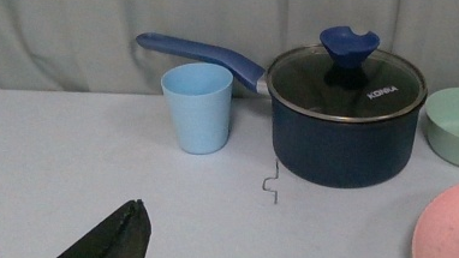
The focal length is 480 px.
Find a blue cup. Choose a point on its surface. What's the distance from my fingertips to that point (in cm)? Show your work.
Where the fingertips would meet: at (332, 205), depth ≈ 10.2 cm
Blue cup: at (207, 120), depth ≈ 51.3 cm
Forward = object depth - fingertip depth = 51.3 - 10.2 = 41.1 cm
Right of the fingertips ≈ -9.8 cm
Down from the fingertips ≈ -0.4 cm
Straight-line distance = √(forward² + right² + down²) = √(41.1² + (-9.8)² + (-0.4)²) = 42.3 cm
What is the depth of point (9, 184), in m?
0.495
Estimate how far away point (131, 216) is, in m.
0.093
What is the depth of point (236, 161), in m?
0.534
